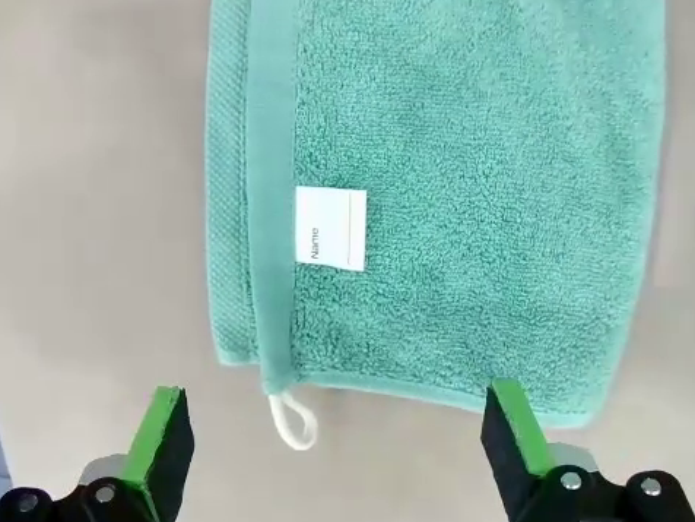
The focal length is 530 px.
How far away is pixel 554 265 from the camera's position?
20.2 cm

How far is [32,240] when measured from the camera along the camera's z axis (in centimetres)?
23.5

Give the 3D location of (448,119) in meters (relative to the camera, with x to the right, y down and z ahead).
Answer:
(0.039, -0.054, 0.196)

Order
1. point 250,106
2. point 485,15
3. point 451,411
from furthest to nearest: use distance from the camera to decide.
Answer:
point 451,411 → point 250,106 → point 485,15

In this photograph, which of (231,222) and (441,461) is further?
(441,461)

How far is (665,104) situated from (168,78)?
20.6 centimetres

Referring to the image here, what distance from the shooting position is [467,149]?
0.198 meters

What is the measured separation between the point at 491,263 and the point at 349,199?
0.203ft

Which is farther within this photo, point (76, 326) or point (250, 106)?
point (76, 326)

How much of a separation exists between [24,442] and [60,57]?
0.754ft

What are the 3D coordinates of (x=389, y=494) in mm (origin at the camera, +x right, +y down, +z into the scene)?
(21, 117, 248)

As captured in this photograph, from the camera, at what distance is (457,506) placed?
0.245 m

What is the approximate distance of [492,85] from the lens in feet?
0.624

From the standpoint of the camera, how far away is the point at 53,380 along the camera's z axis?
10.14 inches

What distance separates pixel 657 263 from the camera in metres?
0.200

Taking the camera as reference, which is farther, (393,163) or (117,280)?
(117,280)

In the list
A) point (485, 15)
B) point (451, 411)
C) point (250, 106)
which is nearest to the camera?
point (485, 15)

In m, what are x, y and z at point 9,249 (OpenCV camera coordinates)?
(-0.177, -0.005, 0.239)

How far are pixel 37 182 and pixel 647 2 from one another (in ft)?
0.935

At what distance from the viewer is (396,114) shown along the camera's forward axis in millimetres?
198

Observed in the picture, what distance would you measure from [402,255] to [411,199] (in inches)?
0.89

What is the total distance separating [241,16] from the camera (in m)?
0.194

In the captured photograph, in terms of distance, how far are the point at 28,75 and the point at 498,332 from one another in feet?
0.806
